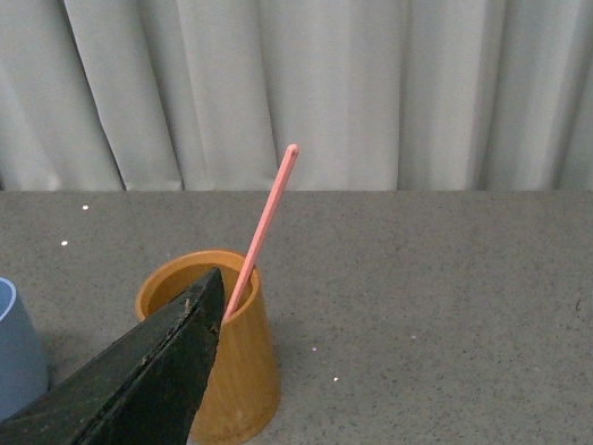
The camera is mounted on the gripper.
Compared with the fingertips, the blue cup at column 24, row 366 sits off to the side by 28 centimetres to the left.
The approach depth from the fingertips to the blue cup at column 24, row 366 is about 16 centimetres.
